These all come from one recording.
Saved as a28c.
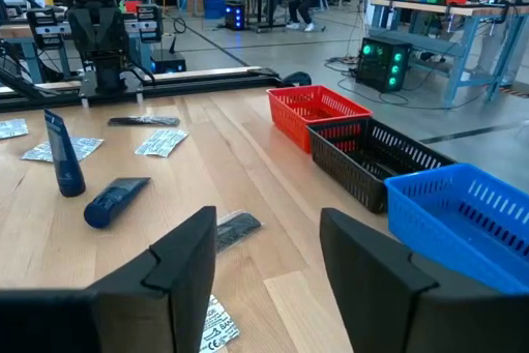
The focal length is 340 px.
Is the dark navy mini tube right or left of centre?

Left.

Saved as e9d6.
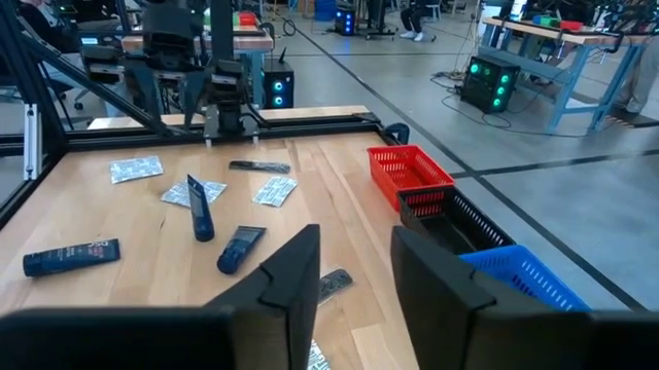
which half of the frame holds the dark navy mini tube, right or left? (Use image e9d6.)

Left.

